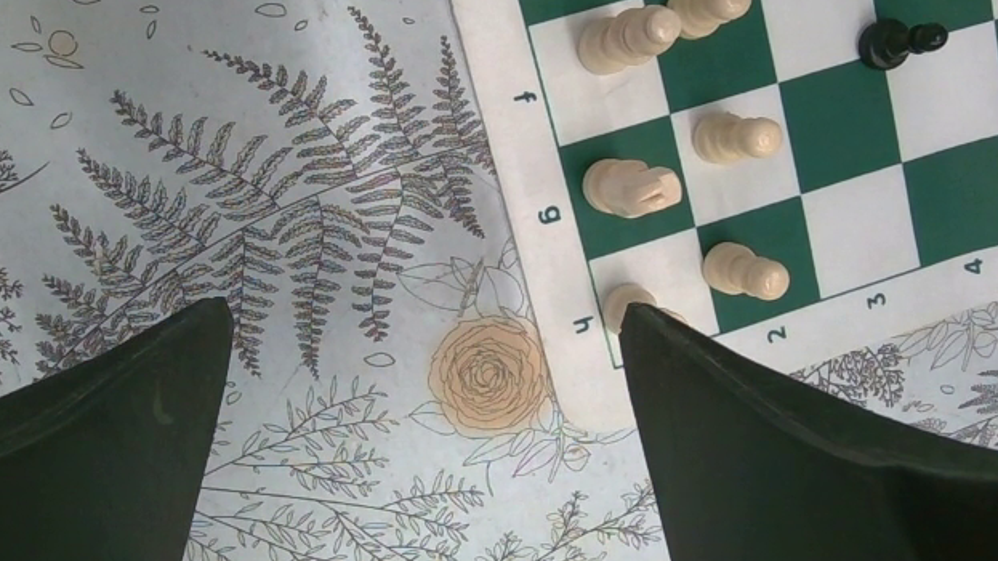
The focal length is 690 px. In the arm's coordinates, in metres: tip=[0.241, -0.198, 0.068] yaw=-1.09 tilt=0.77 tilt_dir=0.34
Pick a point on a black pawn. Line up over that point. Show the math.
Black pawn: at (891, 39)
Where the gripper would land: (404, 267)
Gap right in the image: about 0.151 m
Gap up in the image: about 0.070 m
Image right, in the arm's axes = (cos(yaw), sin(yaw)) = (cos(-1.09), sin(-1.09)) = (0.462, -0.887)
Image up, in the arm's axes = (-sin(yaw), cos(yaw)) = (0.887, 0.462)
Move = gap right * image right + gap up * image up = 0.151 * (0.462, -0.887) + 0.070 * (0.887, 0.462) = (0.132, -0.102) m
New position = tip + move = (0.241, -0.198) + (0.132, -0.102) = (0.373, -0.300) m
Distance to move = sqrt(0.132^2 + (-0.102)^2) = 0.167 m
Lined up before the move (within 0.02 m)? 0.167 >= 0.02, so no
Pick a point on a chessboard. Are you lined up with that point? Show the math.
Chessboard: at (923, 205)
Where the gripper would land: (404, 267)
Gap right in the image: about 0.174 m
Gap up in the image: about 0.018 m
Image right, in the arm's axes = (cos(yaw), sin(yaw)) = (cos(-1.09), sin(-1.09)) = (0.462, -0.887)
Image up, in the arm's axes = (-sin(yaw), cos(yaw)) = (0.887, 0.462)
Move = gap right * image right + gap up * image up = 0.174 * (0.462, -0.887) + 0.018 * (0.887, 0.462) = (0.096, -0.146) m
New position = tip + move = (0.241, -0.198) + (0.096, -0.146) = (0.337, -0.344) m
Distance to move = sqrt(0.096^2 + (-0.146)^2) = 0.175 m
Lined up (within 0.02 m)? 0.175 >= 0.02, so no
